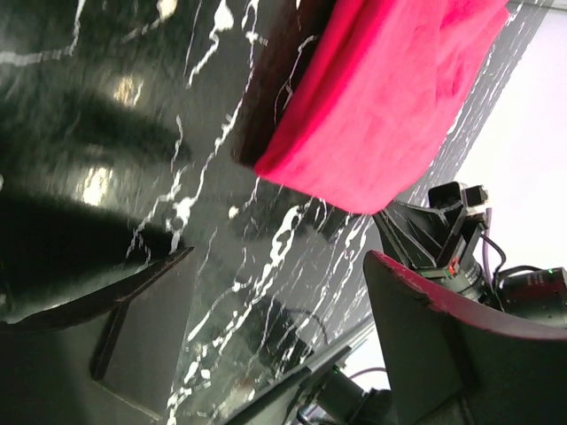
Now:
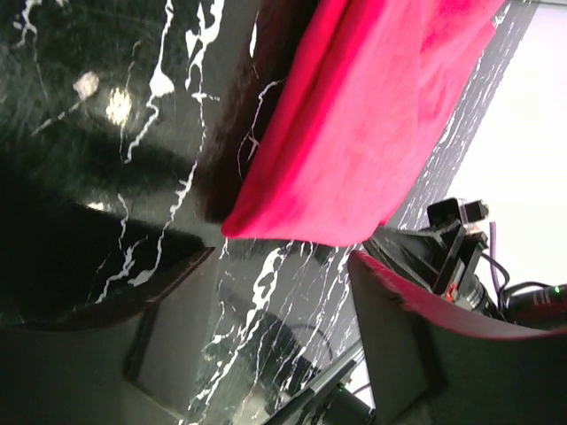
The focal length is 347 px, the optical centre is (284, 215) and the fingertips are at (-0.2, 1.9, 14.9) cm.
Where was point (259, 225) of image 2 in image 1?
[288, 169]
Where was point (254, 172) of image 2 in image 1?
[287, 118]
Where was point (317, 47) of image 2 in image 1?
[353, 4]
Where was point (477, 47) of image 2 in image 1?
[492, 33]
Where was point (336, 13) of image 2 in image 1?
out of view
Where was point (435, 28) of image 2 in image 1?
[456, 5]
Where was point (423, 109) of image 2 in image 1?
[440, 86]
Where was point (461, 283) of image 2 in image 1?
[462, 259]
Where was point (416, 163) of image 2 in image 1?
[434, 139]
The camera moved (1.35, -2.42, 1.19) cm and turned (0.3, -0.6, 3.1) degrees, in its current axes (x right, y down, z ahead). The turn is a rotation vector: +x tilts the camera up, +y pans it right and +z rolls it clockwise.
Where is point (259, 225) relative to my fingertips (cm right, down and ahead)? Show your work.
In image 1: (288, 169)
Lens distortion: small
Corrected for the turn = (288, 169) rotated by (-0.3, 0.6, -3.1) degrees = (289, 171)
Parallax in y = 171 - 225 = -54 px
Pixels from centre = 171 - 215 = -44 px
Depth = (focal length × move down - pixels from centre × move ahead) / parallax = (347 × (-2.42) - (-44) × 1.19) / (-54) = (-839.74 - (-52.36)) / (-54) = -787.38 / (-54) = 14.6 cm
Right of the camera = (x - centre x) × depth / focal length = (259 - 284) × 14.6 / 347 = -1.1 cm
Down from the camera = (y - centre y) × depth / focal length = (225 - 215) × 14.6 / 347 = 0.4 cm
From the fingertips = (right, down, depth) - fingertips = (-1.1, 0.4, 14.6) - (-0.2, 1.9, 14.9) = (-0.9, -1.5, -0.3) cm
Would closing now pinch that exact spot? maybe
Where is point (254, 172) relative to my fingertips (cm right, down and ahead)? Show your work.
In image 1: (287, 118)
Lens distortion: small
Corrected for the turn = (287, 118) rotated by (-0.3, 0.6, -3.1) degrees = (285, 120)
Parallax in y = 120 - 172 = -52 px
Pixels from centre = 120 - 215 = -95 px
Depth = (focal length × move down - pixels from centre × move ahead) / parallax = (347 × (-2.42) - (-95) × 1.19) / (-52) = (-839.74 - (-113.05)) / (-52) = -726.69 / (-52) = 14.0 cm
Right of the camera = (x - centre x) × depth / focal length = (254 - 284) × 14.0 / 347 = -1.2 cm
Down from the camera = (y - centre y) × depth / focal length = (172 - 215) × 14.0 / 347 = -1.7 cm
From the fingertips = (right, down, depth) - fingertips = (-1.2, -1.7, 14.0) - (-0.2, 1.9, 14.9) = (-1.0, -3.6, -0.9) cm
Would closing now pinch that exact spot? no
